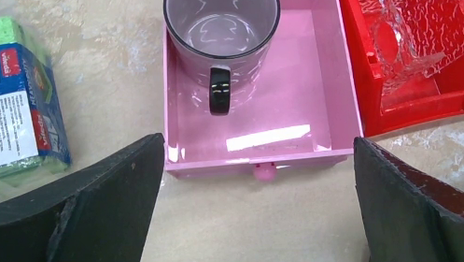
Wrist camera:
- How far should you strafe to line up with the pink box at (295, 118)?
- Right: 0.026 m
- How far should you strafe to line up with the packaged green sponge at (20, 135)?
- Left: 0.170 m
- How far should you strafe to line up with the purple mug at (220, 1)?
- Left: 0.042 m
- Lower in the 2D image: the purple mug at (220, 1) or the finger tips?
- The finger tips
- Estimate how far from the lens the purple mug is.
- 0.331 m
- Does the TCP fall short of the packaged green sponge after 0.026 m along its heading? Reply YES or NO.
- YES
